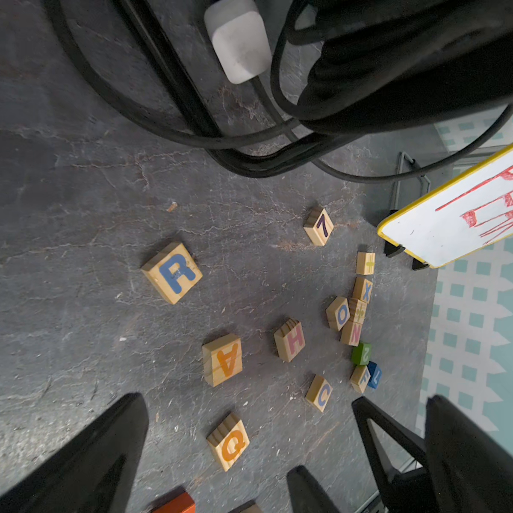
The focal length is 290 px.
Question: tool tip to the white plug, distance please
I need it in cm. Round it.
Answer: roughly 21 cm

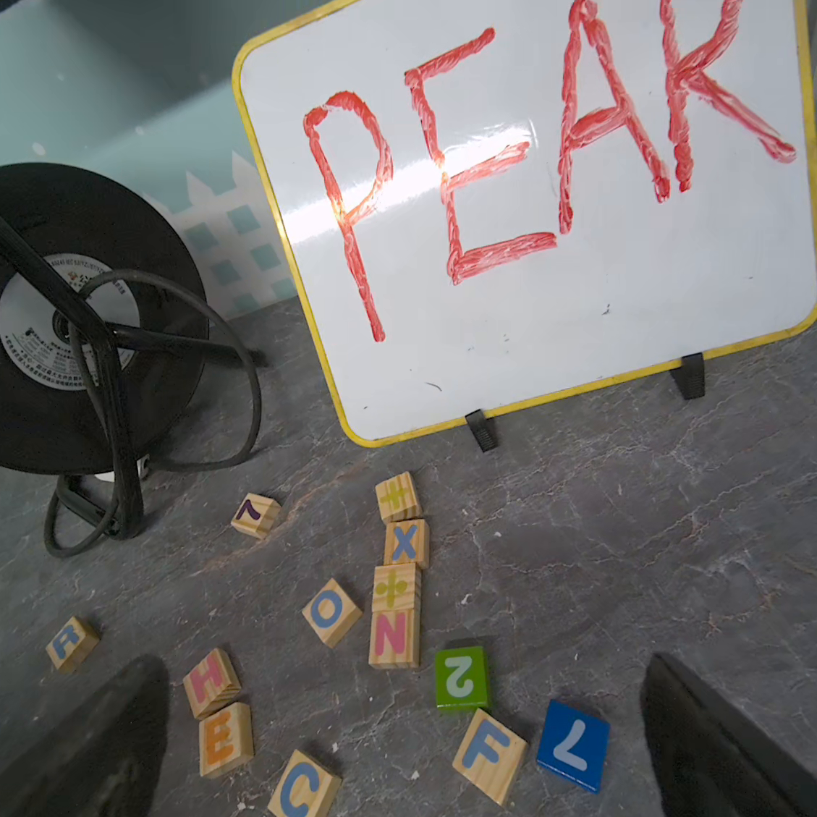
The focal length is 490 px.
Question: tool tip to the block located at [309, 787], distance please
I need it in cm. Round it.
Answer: roughly 24 cm

